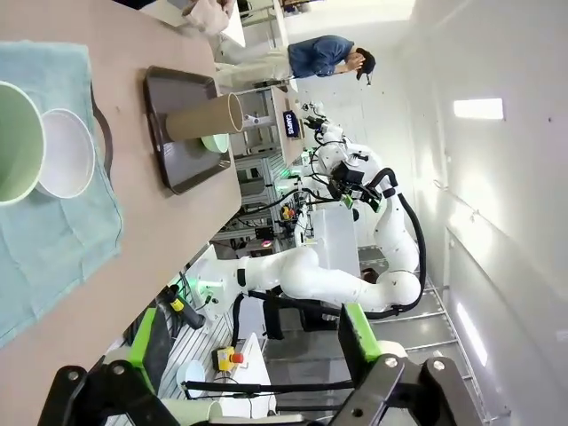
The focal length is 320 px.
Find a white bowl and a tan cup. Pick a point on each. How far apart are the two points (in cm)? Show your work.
White bowl: pixel (67, 169), depth: about 36.8 cm
Tan cup: pixel (217, 115), depth: about 63.2 cm
Difference in the image plane: about 21.6 cm
Depth difference = 63.2 - 36.8 = 26.4 cm
Total distance = sqrt(difference in the image plane^2 + depth difference^2) = sqrt(21.6^2 + 26.4^2) = 34.1 cm
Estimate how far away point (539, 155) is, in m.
1.726
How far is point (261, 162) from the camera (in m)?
2.546
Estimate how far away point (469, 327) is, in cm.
314.2
